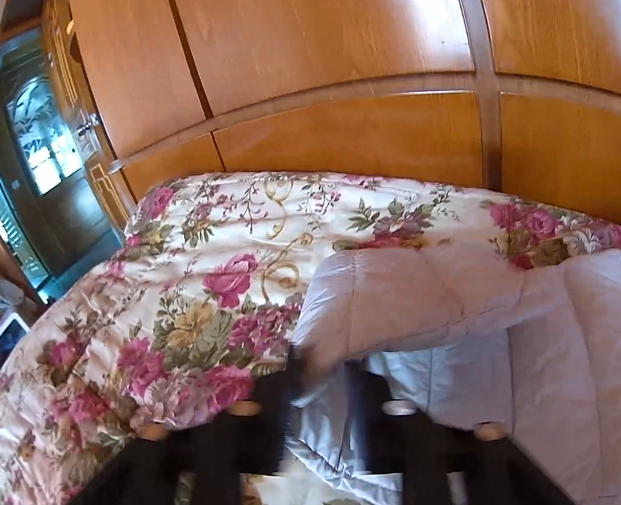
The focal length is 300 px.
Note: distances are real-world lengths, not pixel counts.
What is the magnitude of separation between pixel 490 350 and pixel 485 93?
0.837ft

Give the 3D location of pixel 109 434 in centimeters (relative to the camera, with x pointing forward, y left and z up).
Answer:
(16.5, 16.3, -13.9)

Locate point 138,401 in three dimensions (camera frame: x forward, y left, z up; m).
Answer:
(0.190, 0.140, -0.115)

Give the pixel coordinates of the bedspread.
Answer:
(175, 294)

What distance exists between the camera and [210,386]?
0.188 metres

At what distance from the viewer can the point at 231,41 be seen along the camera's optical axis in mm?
323

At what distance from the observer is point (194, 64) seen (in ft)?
1.209

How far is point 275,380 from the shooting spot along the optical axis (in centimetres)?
8.7

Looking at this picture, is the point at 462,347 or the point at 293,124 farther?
the point at 293,124

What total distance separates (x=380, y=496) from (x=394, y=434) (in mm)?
80

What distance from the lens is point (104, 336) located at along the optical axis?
0.260 meters

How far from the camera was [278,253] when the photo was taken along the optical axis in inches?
11.19

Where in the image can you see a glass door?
[30, 172]

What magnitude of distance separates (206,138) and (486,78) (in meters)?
0.409

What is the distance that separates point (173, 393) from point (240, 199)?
24.4cm

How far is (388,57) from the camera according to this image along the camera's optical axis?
0.861 feet

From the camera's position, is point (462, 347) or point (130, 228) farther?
point (130, 228)

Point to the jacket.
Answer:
[587,342]

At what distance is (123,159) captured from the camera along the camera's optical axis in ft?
2.002

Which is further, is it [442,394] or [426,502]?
[442,394]
